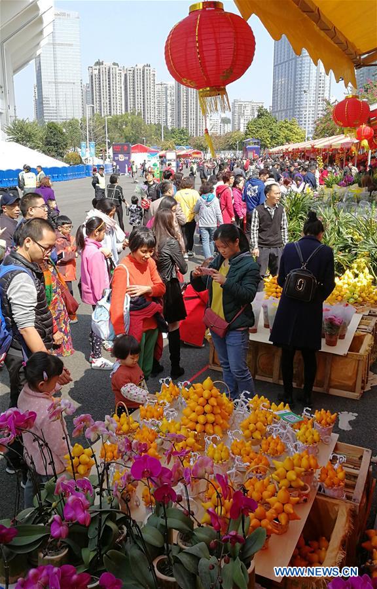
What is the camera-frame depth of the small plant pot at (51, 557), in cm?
152.3
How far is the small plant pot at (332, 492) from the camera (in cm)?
246.7
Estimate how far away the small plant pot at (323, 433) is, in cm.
279.3
